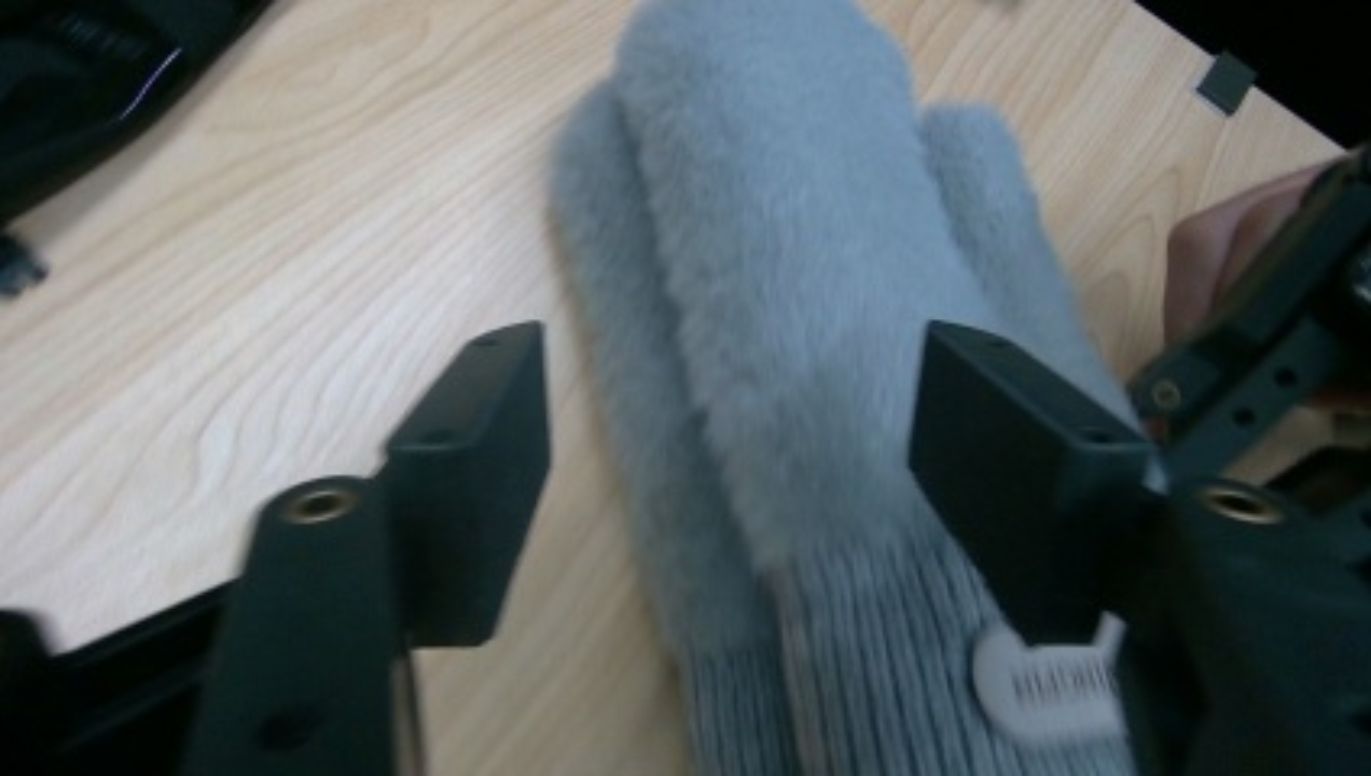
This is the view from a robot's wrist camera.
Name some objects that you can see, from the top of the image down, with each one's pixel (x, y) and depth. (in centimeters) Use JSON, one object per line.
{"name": "black plastic object", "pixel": [1227, 85], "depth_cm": 33.4}
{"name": "gray fuzzy sock", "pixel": [806, 244], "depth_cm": 16.7}
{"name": "gray fuzzy sock", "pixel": [716, 619], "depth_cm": 15.6}
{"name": "black plastic object", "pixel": [299, 664], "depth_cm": 6.0}

